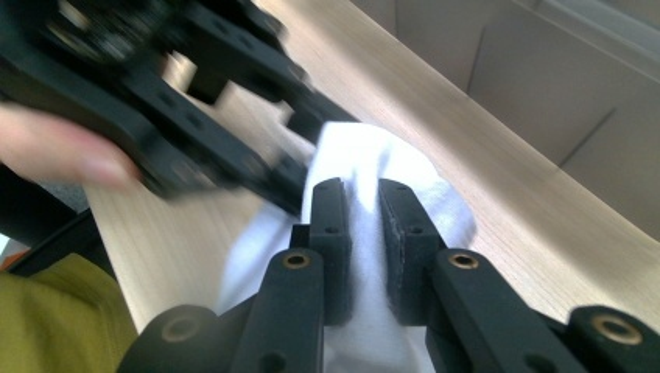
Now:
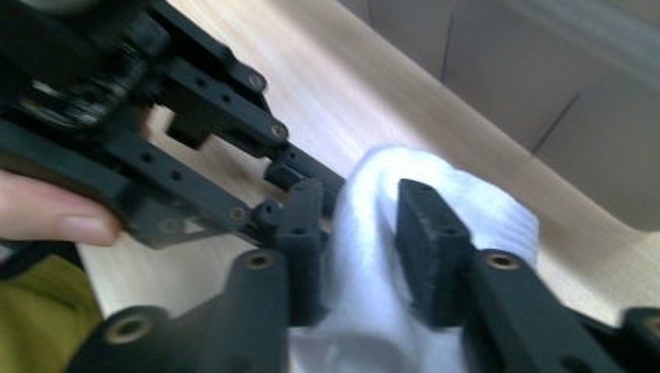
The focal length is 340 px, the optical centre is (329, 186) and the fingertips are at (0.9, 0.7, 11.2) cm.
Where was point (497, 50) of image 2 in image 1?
[529, 65]
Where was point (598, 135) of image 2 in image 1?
[632, 151]
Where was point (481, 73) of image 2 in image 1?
[511, 87]
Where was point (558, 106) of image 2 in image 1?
[590, 121]
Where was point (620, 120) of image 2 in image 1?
[657, 136]
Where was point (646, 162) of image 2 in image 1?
out of view
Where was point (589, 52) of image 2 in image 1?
[629, 69]
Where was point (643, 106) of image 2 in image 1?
out of view
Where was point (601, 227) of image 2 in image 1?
[630, 242]
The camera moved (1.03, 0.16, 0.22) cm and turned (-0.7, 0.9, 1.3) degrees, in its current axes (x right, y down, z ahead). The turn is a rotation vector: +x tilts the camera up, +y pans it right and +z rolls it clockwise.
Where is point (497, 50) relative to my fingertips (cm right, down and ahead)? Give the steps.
Same point in image 1: (529, 65)
Lens distortion: small
Without the rotation = (529, 65) rotated by (0.7, -0.9, -1.3) degrees = (520, 57)
Disparity in x = 520 - 497 = 23 px
Pixels from centre = 520 - 329 = 191 px
Depth = (focal length × move right - pixels from centre × move ahead) / disparity = (340 × 1.03 - 191 × 0.22) / 23 = (350.2 - 42.02) / 23 = 308.18 / 23 = 13.4 cm
Right of the camera = (x - centre x) × depth / focal length = (497 - 329) × 13.4 / 340 = 6.6 cm
Down from the camera = (y - centre y) × depth / focal length = (50 - 186) × 13.4 / 340 = -5.4 cm
From the fingertips = (right, down, depth) - fingertips = (6.6, -5.4, 13.4) - (0.9, 0.7, 11.2) = (5.7, -6.1, 2.2) cm
Between the fingers? no
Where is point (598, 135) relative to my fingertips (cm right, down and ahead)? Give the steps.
Same point in image 1: (632, 151)
Lens distortion: small
Without the rotation = (632, 151) rotated by (0.7, -0.9, -1.3) degrees = (622, 141)
Disparity in x = 622 - 598 = 24 px
Pixels from centre = 622 - 329 = 293 px
Depth = (focal length × move right - pixels from centre × move ahead) / disparity = (340 × 1.03 - 293 × 0.22) / 24 = (350.2 - 64.46) / 24 = 285.74 / 24 = 11.9 cm
Right of the camera = (x - centre x) × depth / focal length = (598 - 329) × 11.9 / 340 = 9.4 cm
Down from the camera = (y - centre y) × depth / focal length = (135 - 186) × 11.9 / 340 = -1.8 cm
From the fingertips = (right, down, depth) - fingertips = (9.4, -1.8, 11.9) - (0.9, 0.7, 11.2) = (8.5, -2.5, 0.7) cm
Between the fingers? no
